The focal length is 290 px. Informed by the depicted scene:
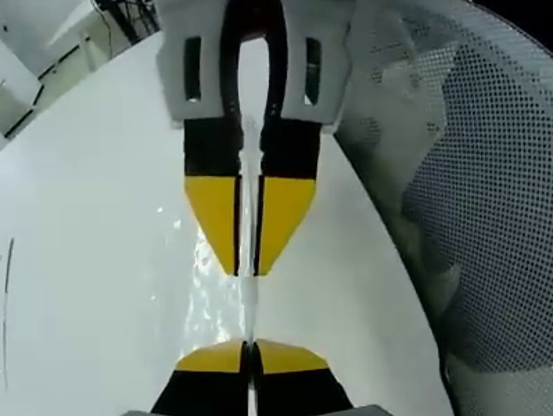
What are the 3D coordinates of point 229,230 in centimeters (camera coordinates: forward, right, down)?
(14.1, -2.3, 1.1)

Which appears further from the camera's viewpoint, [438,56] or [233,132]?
[438,56]

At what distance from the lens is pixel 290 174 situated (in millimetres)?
131

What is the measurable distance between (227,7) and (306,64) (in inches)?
1.64

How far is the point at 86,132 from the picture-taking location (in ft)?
1.508

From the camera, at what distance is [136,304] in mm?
271

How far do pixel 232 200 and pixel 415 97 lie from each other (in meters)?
0.184

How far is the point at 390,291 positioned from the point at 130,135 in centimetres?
40.8

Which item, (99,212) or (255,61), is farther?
(255,61)

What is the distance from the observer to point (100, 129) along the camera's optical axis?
447 mm

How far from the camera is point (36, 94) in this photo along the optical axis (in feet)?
8.531

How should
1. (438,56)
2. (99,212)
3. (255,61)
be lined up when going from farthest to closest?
(255,61) > (99,212) > (438,56)

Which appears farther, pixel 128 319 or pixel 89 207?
pixel 89 207

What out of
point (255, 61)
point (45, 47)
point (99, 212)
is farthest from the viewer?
point (45, 47)

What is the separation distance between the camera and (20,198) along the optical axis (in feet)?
1.467

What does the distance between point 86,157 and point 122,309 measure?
29.2 cm

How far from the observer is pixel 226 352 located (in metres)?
0.098

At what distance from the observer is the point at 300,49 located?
10.9cm

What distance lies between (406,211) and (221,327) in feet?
0.650

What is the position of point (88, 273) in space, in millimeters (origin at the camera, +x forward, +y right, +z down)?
(305, -231, 83)

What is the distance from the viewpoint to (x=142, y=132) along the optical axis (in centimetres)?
40.0

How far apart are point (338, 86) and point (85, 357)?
356 mm

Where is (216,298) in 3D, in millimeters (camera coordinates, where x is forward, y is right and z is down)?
(254, -53, 82)
